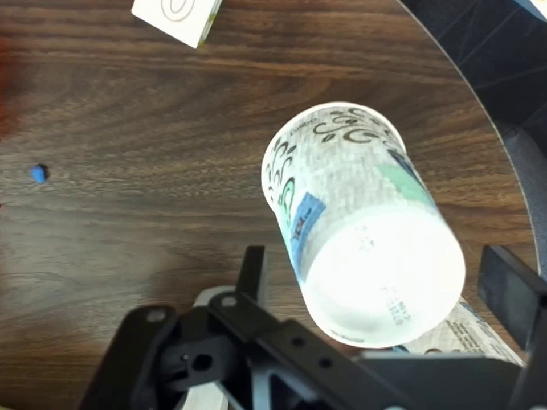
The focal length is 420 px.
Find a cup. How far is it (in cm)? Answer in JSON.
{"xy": [376, 258], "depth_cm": 14.7}
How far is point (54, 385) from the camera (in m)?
0.308
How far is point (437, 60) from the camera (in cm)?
23.1
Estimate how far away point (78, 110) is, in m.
0.228
